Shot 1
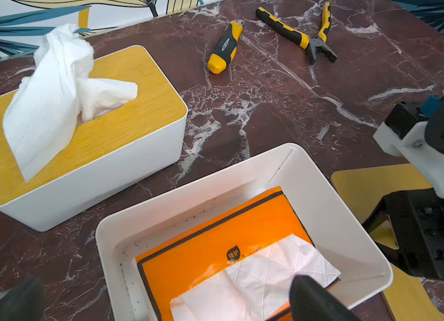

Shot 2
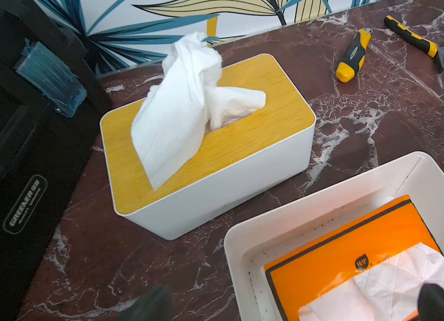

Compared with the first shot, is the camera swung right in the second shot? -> no
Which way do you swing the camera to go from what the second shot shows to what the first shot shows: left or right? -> right
